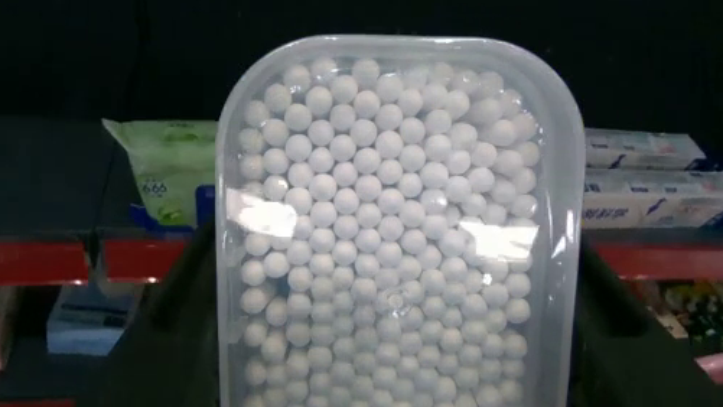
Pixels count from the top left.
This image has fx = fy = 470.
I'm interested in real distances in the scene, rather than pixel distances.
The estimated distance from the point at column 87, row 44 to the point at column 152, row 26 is 7.1 cm.
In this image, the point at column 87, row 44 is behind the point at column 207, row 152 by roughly 17.3 cm.
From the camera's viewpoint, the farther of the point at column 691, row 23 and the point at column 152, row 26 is the point at column 691, row 23.
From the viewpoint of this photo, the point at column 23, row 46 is 47.9 cm away.
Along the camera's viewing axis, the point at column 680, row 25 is 58.8 cm out.
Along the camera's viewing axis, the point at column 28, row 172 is 40.7 cm out.
